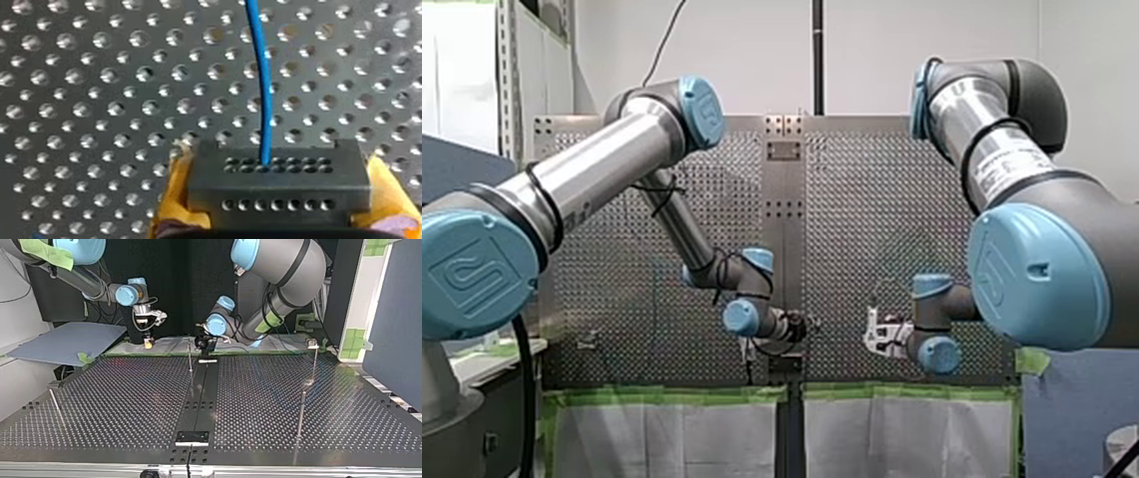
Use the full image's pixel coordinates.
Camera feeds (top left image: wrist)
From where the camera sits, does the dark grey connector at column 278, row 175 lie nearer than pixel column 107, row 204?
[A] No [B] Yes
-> [B] Yes
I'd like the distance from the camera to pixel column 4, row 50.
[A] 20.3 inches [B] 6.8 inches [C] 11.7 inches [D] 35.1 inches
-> [C] 11.7 inches
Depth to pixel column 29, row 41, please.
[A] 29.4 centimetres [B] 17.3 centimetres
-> [A] 29.4 centimetres
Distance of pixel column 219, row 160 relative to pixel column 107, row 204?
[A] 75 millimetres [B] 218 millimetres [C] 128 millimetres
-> [B] 218 millimetres
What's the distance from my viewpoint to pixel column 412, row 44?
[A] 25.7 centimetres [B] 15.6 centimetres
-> [A] 25.7 centimetres
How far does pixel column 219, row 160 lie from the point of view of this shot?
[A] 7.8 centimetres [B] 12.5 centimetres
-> [B] 12.5 centimetres
